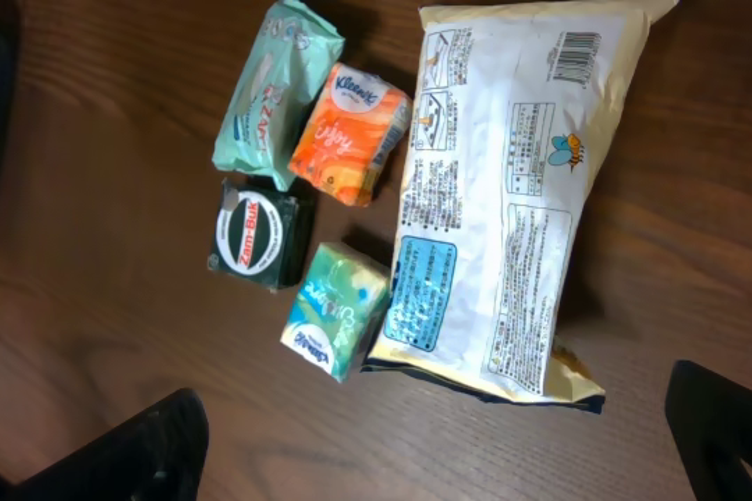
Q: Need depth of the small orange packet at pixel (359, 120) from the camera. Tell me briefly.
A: The distance between the lens and the small orange packet at pixel (359, 120) is 262 mm.
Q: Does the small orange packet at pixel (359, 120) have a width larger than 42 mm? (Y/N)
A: Y
